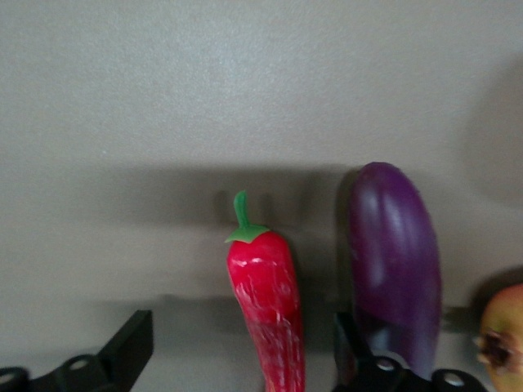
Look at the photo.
Which of the purple eggplant or the red pomegranate leaves more empty space between itself and the bottom of the image? -> the purple eggplant
Which way should the gripper move sideways to bump into the red pomegranate, left or right, from the camera's view? -> right
If the red chili pepper seen at x=265, y=286 and the purple eggplant were both pushed leftward across the camera's view, which of the red chili pepper seen at x=265, y=286 or the purple eggplant would be in the lead? -> the red chili pepper
Which direction should a lid resting on the red pomegranate be shifted in the image to cover the red chili pepper seen at x=265, y=286 instead, left or right? -> left
